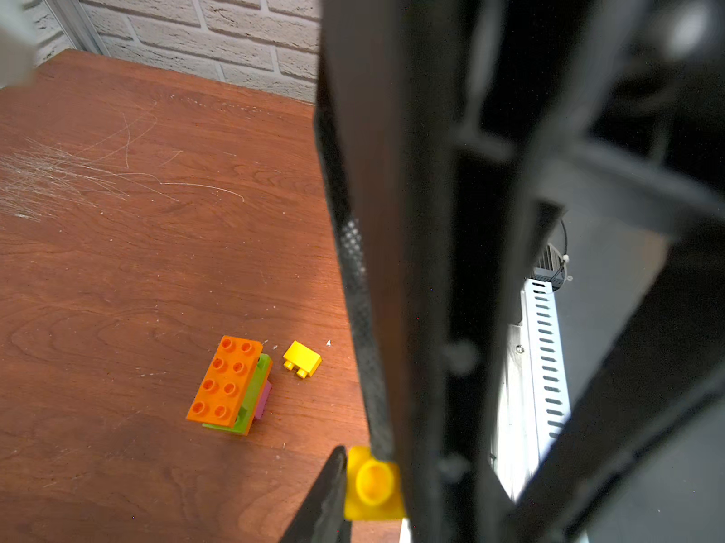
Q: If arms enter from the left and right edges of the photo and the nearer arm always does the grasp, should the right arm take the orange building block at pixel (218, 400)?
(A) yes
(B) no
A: B
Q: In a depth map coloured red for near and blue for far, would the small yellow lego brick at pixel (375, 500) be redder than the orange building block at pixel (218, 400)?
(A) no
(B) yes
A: B
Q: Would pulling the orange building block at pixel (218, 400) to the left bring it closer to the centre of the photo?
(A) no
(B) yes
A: A
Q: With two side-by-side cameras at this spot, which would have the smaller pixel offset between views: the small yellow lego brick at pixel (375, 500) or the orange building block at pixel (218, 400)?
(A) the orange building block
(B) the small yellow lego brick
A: A
